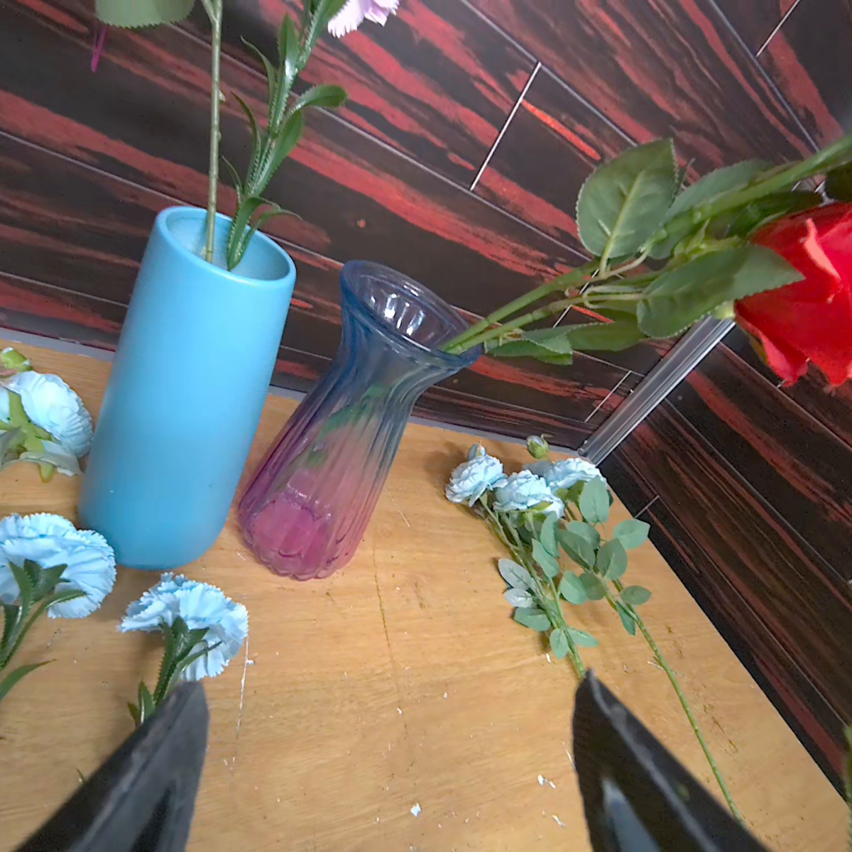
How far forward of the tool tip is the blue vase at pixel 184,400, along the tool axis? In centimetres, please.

Around 17.3 cm forward.

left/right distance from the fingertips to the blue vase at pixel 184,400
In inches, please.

Probably 4.1 in left.

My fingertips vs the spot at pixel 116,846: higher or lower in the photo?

In the photo, the fingertips appear higher than the spot at pixel 116,846.

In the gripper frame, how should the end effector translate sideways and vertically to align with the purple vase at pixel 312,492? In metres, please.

The sideways and vertical offset from the gripper's axis to the purple vase at pixel 312,492 is 0.046 m left and 0.100 m down.

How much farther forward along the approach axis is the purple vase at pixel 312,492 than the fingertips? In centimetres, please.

22.0 cm or so.

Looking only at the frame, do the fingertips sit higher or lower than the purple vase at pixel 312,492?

In the frame, the fingertips appear lower than the purple vase at pixel 312,492.

